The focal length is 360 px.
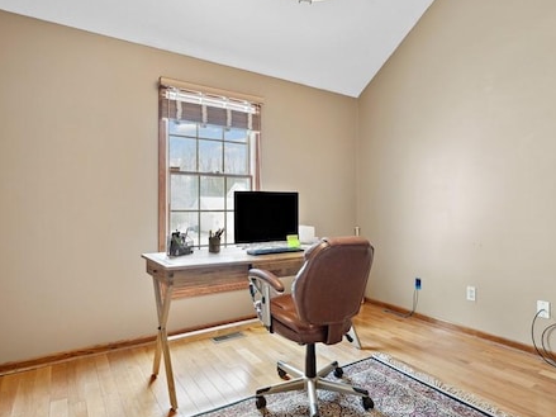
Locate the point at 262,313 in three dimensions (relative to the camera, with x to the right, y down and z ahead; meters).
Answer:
(-0.09, 0.60, 2.09)

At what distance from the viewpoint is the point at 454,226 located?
3259 mm

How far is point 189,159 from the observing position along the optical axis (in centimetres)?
318

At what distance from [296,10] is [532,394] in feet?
10.4

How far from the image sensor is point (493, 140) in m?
2.94

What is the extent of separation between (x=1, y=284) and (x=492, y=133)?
380 centimetres

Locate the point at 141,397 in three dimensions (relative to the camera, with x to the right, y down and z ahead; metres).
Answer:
(-0.80, 1.10, 2.16)

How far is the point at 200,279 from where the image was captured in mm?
2194

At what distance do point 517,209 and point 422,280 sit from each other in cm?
110

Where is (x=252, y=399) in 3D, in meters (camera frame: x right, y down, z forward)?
(-0.15, 1.10, 2.13)

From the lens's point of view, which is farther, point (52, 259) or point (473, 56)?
point (473, 56)

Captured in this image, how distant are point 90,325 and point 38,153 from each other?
1.29m

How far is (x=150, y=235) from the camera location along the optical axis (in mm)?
2961

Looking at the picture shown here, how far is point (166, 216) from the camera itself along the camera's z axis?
3.02 meters

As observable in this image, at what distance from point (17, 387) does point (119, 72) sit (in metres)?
2.24

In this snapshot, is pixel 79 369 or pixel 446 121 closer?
pixel 79 369

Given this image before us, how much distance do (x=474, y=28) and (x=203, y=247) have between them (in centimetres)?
298

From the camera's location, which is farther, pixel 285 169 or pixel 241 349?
pixel 285 169

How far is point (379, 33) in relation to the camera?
347cm

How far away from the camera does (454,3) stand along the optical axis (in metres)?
3.14

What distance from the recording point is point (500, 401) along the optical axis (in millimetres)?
2110
